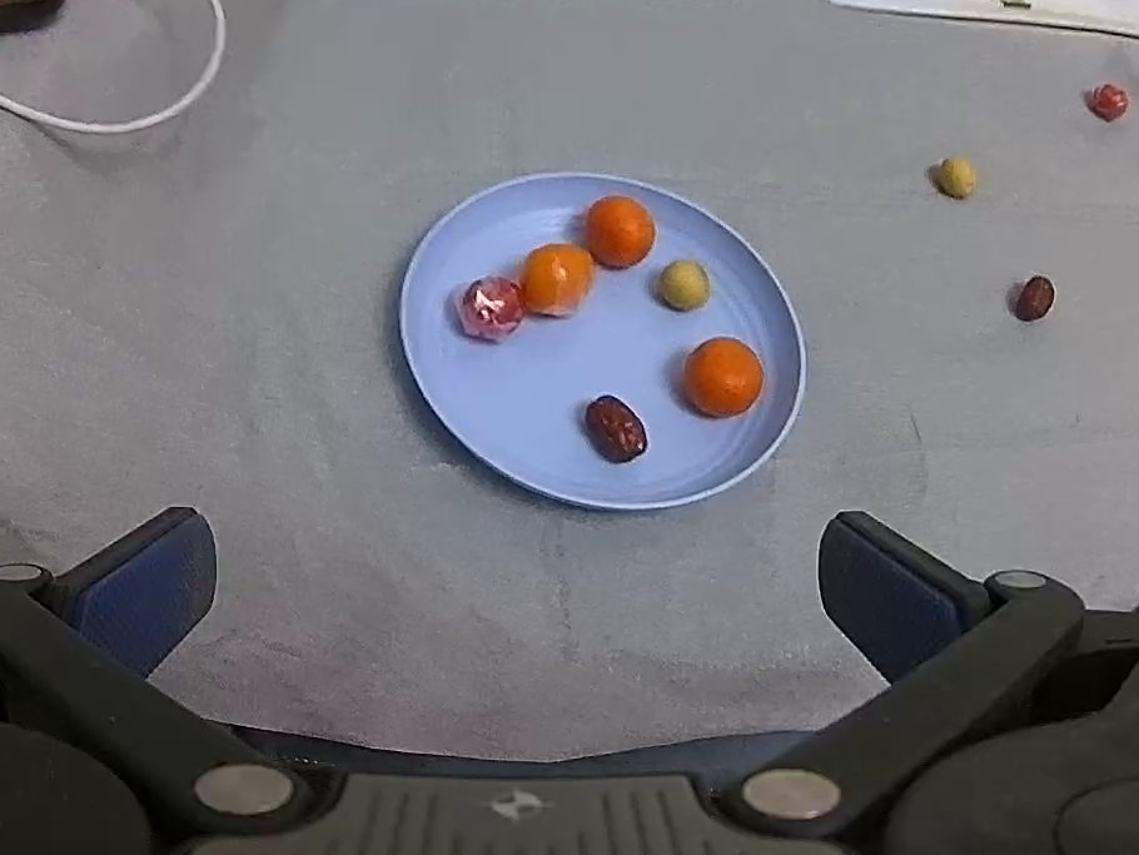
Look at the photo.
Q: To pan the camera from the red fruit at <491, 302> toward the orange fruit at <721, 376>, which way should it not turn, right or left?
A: Left
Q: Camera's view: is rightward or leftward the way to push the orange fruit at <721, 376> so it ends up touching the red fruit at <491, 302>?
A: Leftward
